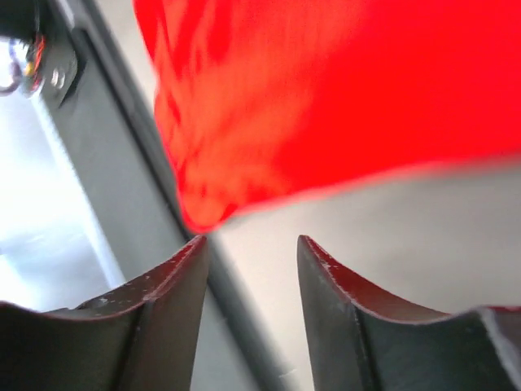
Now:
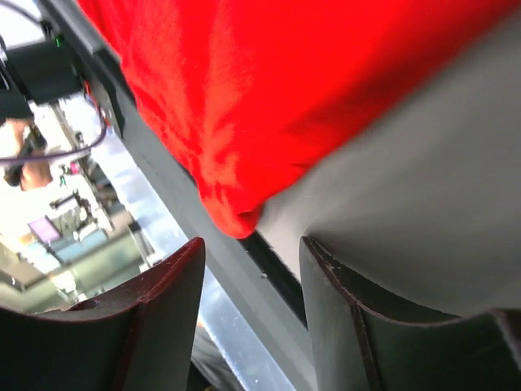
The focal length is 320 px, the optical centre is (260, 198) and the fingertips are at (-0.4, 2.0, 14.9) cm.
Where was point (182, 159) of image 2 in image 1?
[175, 158]
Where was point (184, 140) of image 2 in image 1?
[190, 145]
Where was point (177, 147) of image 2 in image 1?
[175, 151]
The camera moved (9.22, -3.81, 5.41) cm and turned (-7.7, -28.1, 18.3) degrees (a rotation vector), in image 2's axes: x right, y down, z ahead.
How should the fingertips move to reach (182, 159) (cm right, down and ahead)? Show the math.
Same point in image 1: (175, 158)
Lens distortion: small
With the camera's turn undone = (175, 158) rotated by (7.7, 28.1, -18.3) degrees = (317, 118)
Shift in x = 317 - 182 = 135 px
Pixels from centre = 317 - 260 = 57 px
Depth = (focal length × move right - pixels from centre × move ahead) / shift = (320 × 9.22 - 57 × 5.41) / 135 = (2950.4 - 308.37) / 135 = 2642.03 / 135 = 19.6 cm
Right of the camera = (x - centre x) × depth / focal length = (182 - 260) × 19.6 / 320 = -4.8 cm
Down from the camera = (y - centre y) × depth / focal length = (159 - 198) × 19.6 / 320 = -2.4 cm
Offset = (right, down, depth) - fingertips = (-4.8, -2.4, 19.6) - (-0.4, 2.0, 14.9) = (-4.4, -4.4, 4.7) cm
Between the fingers? no
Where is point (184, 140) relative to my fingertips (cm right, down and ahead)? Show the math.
Same point in image 1: (190, 145)
Lens distortion: small
With the camera's turn undone = (190, 145) rotated by (7.7, 28.1, -18.3) degrees = (327, 99)
Shift in x = 327 - 184 = 143 px
Pixels from centre = 327 - 260 = 67 px
Depth = (focal length × move right - pixels from centre × move ahead) / shift = (320 × 9.22 - 67 × 5.41) / 143 = (2950.4 - 362.47) / 143 = 2587.93 / 143 = 18.1 cm
Right of the camera = (x - centre x) × depth / focal length = (184 - 260) × 18.1 / 320 = -4.3 cm
Down from the camera = (y - centre y) × depth / focal length = (140 - 198) × 18.1 / 320 = -3.3 cm
Offset = (right, down, depth) - fingertips = (-4.3, -3.3, 18.1) - (-0.4, 2.0, 14.9) = (-3.9, -5.3, 3.2) cm
Between the fingers? no
